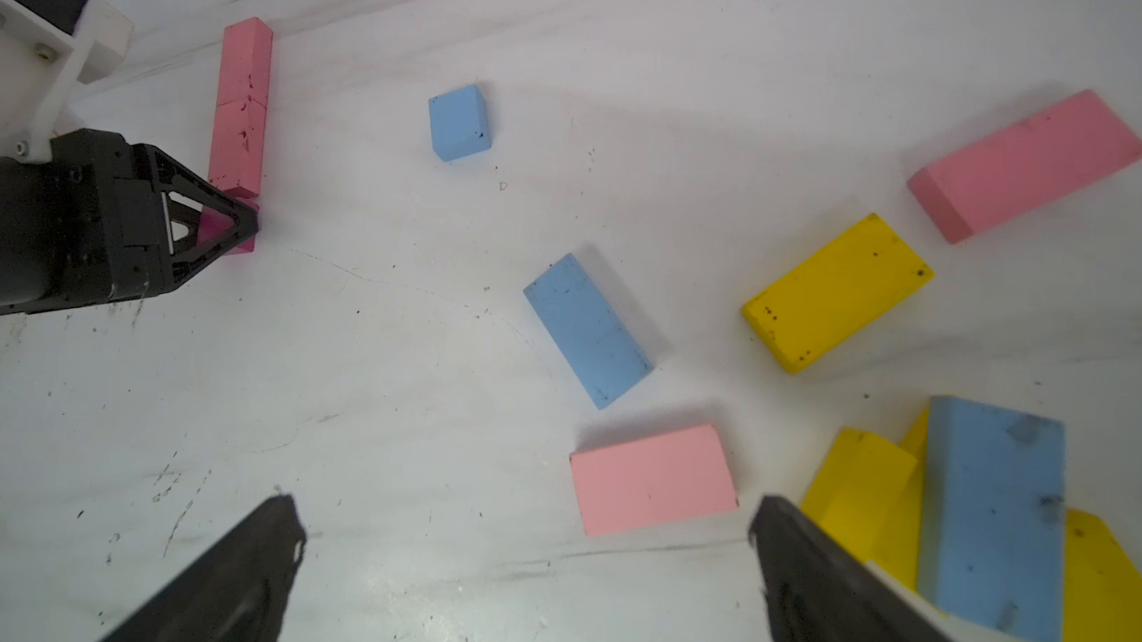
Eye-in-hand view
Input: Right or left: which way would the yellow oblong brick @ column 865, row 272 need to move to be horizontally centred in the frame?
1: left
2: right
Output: 1
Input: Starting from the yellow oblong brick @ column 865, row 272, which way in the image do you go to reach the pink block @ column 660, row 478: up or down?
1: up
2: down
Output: 2
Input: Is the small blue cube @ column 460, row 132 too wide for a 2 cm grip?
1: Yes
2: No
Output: 1
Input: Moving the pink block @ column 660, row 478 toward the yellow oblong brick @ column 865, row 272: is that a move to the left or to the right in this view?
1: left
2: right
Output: 2
